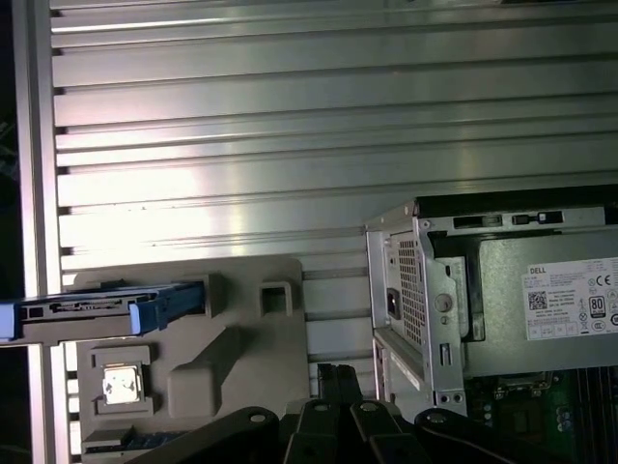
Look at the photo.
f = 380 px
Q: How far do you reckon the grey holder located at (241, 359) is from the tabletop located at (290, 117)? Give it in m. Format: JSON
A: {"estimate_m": 0.240}
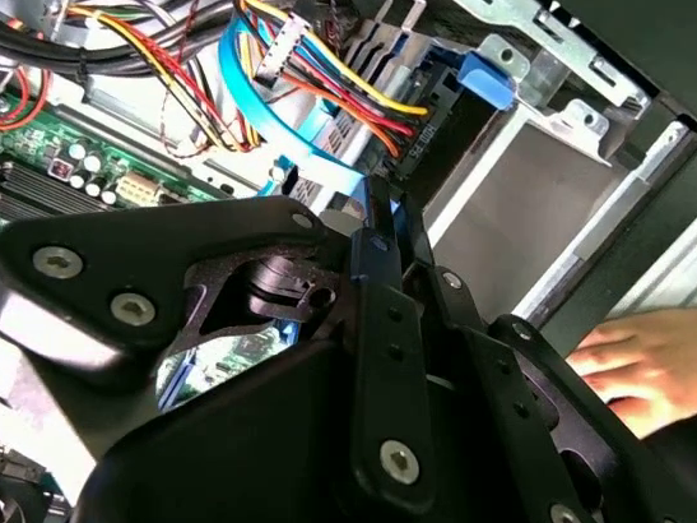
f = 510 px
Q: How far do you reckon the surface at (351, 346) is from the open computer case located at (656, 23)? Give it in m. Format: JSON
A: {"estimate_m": 0.123}
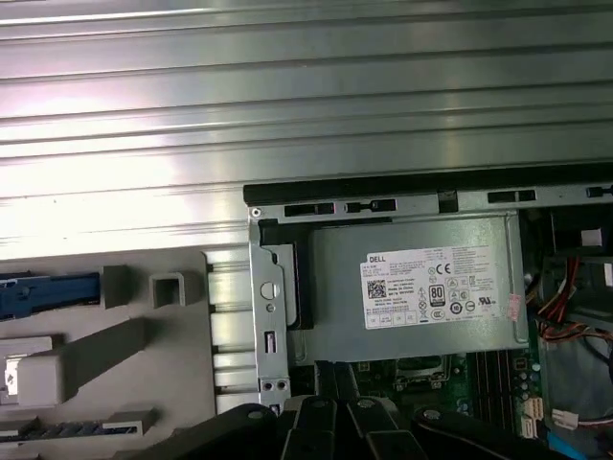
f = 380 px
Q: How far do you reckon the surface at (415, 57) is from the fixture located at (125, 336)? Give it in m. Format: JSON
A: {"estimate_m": 0.383}
